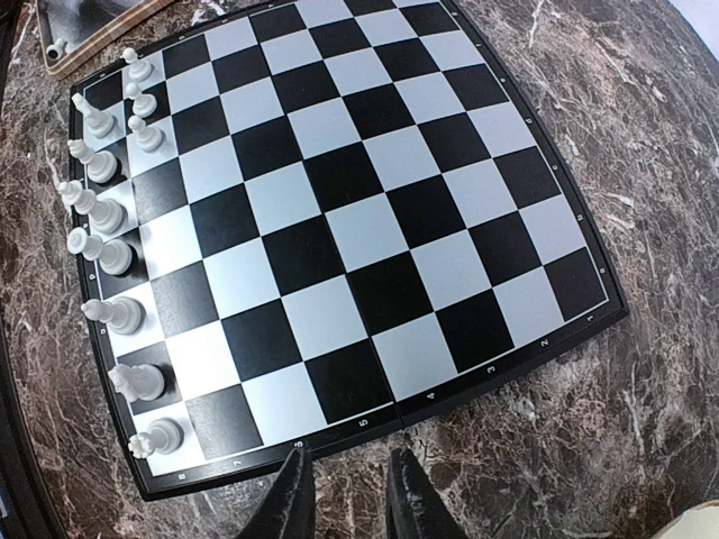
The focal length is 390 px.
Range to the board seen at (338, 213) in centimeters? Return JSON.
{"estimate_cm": 18.6}
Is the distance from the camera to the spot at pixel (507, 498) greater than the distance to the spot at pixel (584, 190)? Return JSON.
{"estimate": false}
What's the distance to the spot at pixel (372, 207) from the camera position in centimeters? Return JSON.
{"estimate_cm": 18.6}
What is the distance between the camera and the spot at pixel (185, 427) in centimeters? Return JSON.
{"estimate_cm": 16.5}
